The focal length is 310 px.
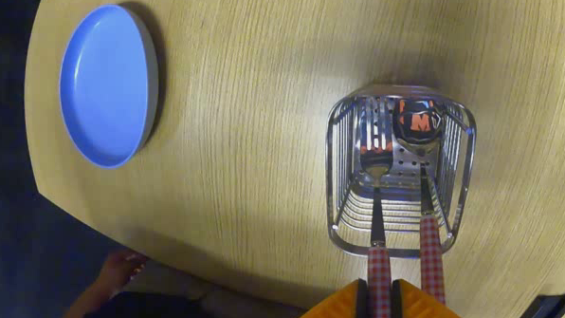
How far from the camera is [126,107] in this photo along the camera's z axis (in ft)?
1.085

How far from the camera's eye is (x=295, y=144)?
0.274m

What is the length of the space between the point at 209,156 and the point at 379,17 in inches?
8.51

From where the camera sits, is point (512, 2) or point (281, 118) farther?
point (281, 118)

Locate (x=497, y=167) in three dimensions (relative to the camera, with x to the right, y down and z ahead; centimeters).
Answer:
(17.4, 0.8, 21.1)

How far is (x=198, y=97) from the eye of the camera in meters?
0.295

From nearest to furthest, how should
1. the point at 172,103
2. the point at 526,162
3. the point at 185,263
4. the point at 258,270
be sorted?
the point at 526,162 < the point at 172,103 < the point at 258,270 < the point at 185,263

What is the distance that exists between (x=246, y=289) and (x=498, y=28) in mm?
425

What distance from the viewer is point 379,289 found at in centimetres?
12.6

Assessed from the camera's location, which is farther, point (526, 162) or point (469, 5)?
point (526, 162)

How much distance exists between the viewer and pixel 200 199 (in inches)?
13.51

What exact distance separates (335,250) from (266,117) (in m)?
0.164

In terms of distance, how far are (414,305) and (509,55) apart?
21.4cm

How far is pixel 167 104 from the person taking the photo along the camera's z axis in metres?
0.314

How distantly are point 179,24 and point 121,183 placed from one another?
24.6 cm

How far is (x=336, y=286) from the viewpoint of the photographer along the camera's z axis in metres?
0.322

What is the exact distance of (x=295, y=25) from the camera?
237mm

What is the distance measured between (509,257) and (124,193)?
47.8 cm

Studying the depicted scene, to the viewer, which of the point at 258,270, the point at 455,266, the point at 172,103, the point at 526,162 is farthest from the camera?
the point at 258,270

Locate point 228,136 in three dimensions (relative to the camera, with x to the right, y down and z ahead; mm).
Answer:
(-53, -24, 297)

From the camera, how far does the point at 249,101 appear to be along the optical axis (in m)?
0.276

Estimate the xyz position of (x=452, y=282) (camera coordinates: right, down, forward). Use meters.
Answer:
(0.168, 0.153, 0.266)

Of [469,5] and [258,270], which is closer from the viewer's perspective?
[469,5]
